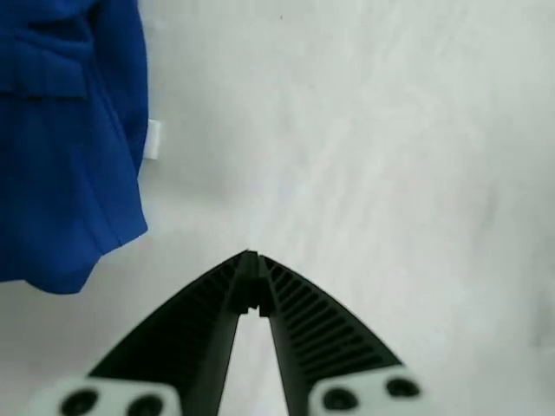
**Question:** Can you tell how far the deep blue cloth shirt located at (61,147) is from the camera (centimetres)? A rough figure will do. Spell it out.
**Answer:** twelve centimetres

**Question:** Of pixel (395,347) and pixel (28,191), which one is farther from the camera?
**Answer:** pixel (395,347)

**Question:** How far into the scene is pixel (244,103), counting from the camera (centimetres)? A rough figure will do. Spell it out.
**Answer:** thirteen centimetres

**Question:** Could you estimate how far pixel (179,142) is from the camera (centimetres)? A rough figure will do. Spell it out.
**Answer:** fourteen centimetres

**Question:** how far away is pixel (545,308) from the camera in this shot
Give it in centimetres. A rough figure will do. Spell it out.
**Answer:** fifteen centimetres

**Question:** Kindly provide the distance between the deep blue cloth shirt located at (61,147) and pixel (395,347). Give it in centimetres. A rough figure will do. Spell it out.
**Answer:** fourteen centimetres

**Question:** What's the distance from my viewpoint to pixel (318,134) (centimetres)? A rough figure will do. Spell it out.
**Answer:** thirteen centimetres

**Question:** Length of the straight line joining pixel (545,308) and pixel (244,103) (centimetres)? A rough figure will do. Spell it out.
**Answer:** fourteen centimetres

